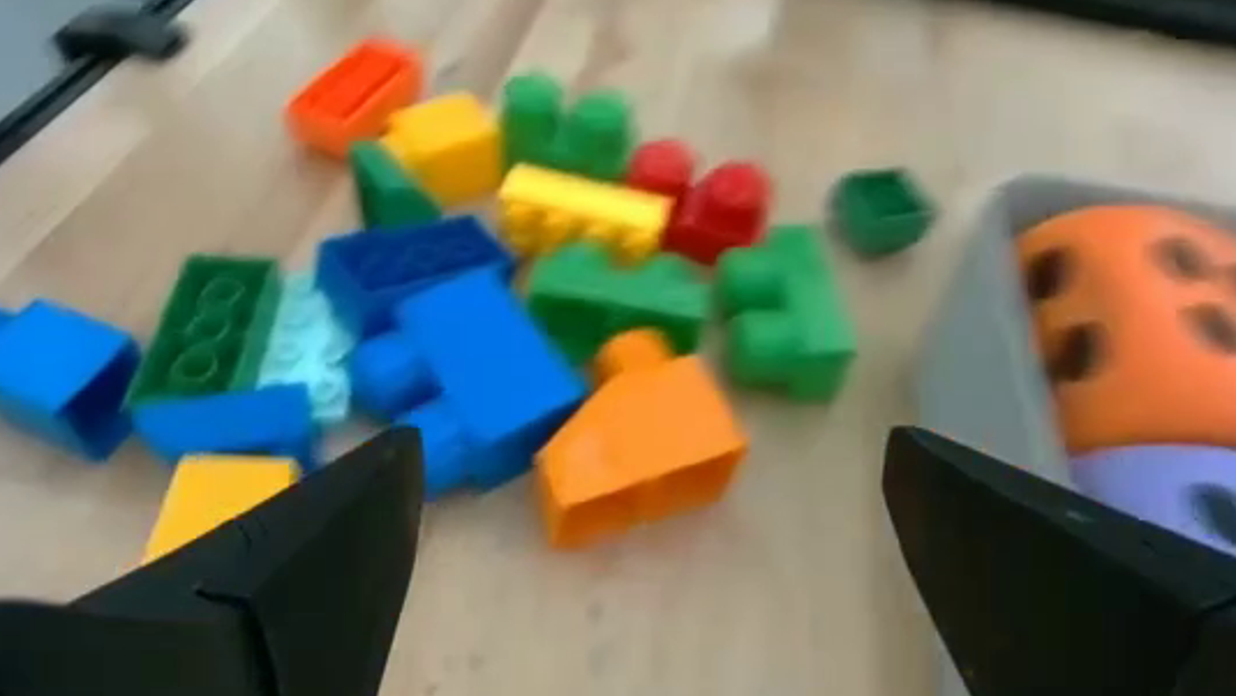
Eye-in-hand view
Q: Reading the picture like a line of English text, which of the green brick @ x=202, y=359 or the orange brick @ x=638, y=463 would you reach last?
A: the orange brick
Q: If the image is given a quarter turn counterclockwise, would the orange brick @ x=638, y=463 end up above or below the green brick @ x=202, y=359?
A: above
